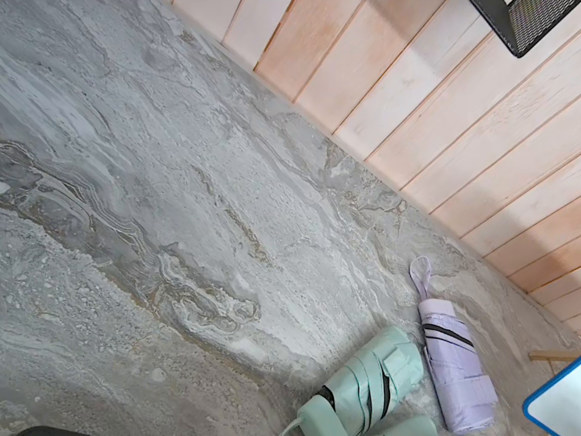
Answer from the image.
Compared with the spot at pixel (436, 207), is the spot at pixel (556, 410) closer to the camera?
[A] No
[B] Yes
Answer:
B
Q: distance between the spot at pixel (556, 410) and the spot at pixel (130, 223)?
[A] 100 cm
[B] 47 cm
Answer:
B
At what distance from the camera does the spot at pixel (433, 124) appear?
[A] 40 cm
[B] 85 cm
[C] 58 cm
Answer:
C
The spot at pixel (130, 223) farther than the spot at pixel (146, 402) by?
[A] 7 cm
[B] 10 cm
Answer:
A
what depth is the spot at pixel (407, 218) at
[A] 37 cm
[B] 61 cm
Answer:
B
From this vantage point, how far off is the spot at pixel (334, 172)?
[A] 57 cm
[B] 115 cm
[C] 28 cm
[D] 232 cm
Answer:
A
